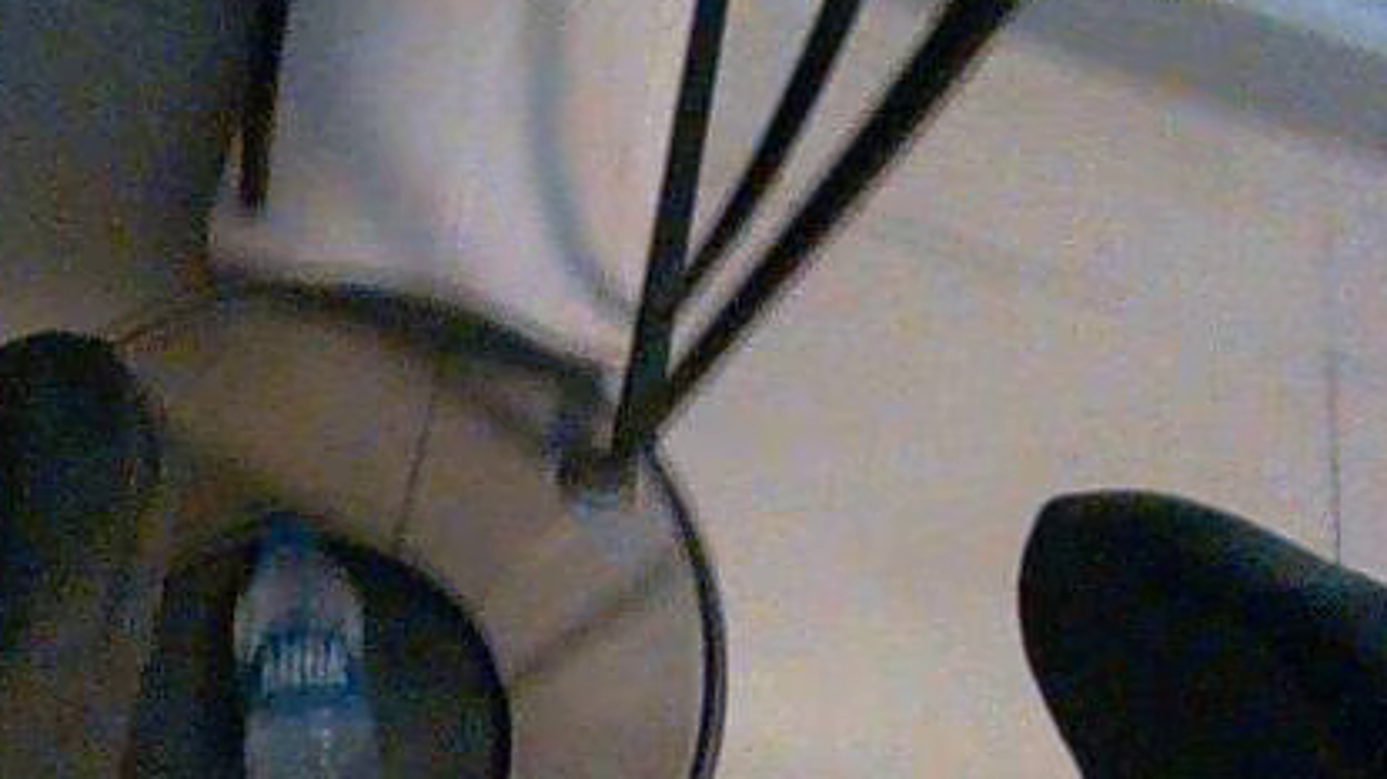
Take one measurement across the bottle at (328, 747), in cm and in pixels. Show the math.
Physical size: about 5.1 cm
Endpoints: (248, 754), (372, 744)
Size in the image = sqrt((372 - 248)^2 + (754 - 744)^2) = 124 px
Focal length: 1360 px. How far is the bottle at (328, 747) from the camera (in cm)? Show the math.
Distance = focal length * physical size / size in the image = 1360 * 5.1 / 124 = 55.9 cm
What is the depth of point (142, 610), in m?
0.090
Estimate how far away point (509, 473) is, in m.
0.655
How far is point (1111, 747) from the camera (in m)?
0.091
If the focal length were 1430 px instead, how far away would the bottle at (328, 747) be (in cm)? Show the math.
Distance = focal length * physical size / size in the image = 1430 * 5.1 / 124 = 58.8 cm
